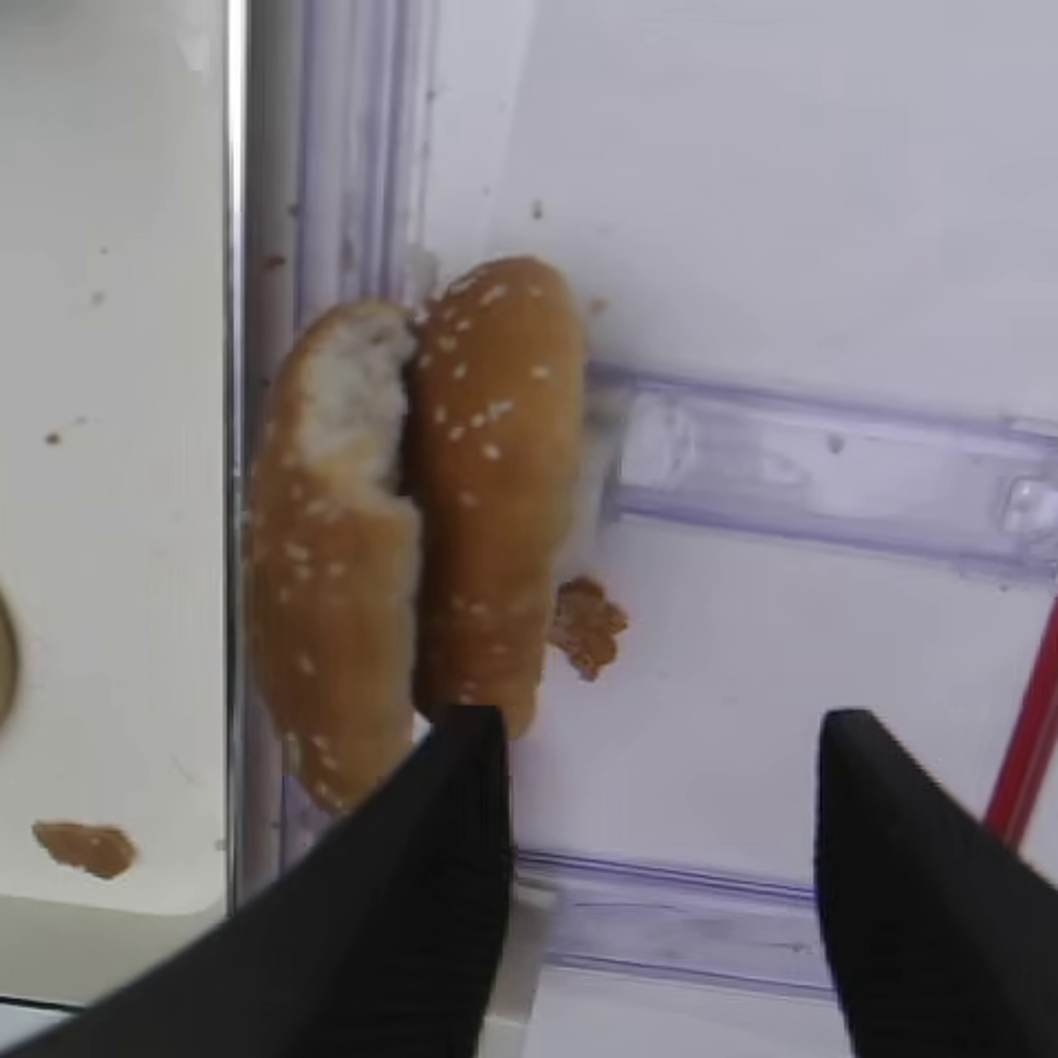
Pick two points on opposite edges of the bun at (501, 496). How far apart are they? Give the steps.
Actual span ≈ 2.4 cm
Edge pixels: (412, 493), (571, 500)
Span in pixels = √((571 − 412)² + (500 − 493)²) = 159 px
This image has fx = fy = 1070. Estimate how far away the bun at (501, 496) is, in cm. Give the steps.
Depth = focal length × actual span ÷ span in pixels = 1070 × 2.4 ÷ 159 = 16.2 cm
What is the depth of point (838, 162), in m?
0.212
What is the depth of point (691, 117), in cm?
21.0
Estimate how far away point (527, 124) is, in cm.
21.1
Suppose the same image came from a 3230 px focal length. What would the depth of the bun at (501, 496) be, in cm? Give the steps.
Depth = focal length × actual span ÷ span in pixels = 3230 × 2.4 ÷ 159 = 48.8 cm
